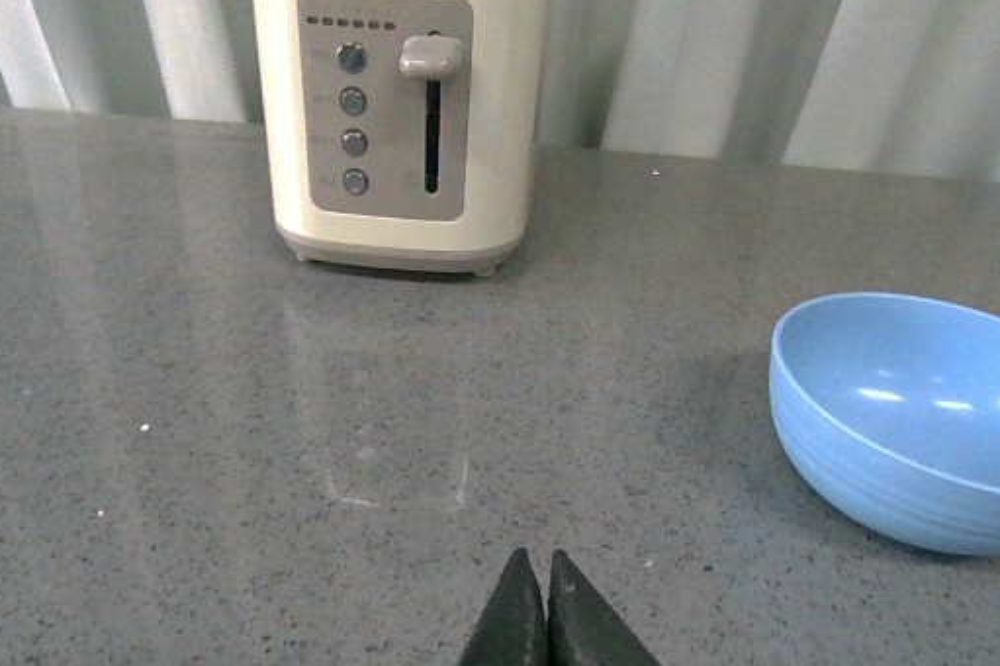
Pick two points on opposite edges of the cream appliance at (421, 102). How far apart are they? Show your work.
Actual size ≈ 14.0 cm
Opposite edges: (265, 102), (535, 102)
Size in pixels = 535 - 265 = 270 px
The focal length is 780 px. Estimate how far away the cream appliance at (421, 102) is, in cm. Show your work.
Distance = focal length · actual size / size in pixels = 780 · 14.0 / 270 = 40.4 cm
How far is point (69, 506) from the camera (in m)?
0.295
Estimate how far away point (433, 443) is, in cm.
33.5
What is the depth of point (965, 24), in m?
0.599
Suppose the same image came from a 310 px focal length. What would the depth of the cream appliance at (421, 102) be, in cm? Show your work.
Distance = focal length · actual size / size in pixels = 310 · 14.0 / 270 = 16.1 cm
